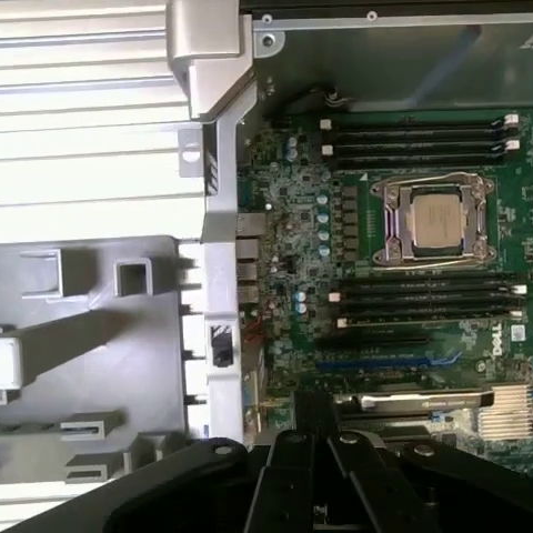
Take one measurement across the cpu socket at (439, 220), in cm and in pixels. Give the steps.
True size ≈ 8.1 cm
Edges: (385, 222), (485, 219)
Size in pixels = √((485 − 385)² + (222 − 219)²) = 100 px
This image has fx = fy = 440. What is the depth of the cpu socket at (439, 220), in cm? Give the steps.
Distance = focal length × true size ÷ size in pixels = 440 × 8.1 ÷ 100 = 35.6 cm
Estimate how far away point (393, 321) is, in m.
0.356
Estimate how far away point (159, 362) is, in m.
0.374
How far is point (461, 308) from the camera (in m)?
0.356
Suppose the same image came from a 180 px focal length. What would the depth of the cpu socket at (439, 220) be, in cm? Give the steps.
Distance = focal length × true size ÷ size in pixels = 180 × 8.1 ÷ 100 = 14.6 cm
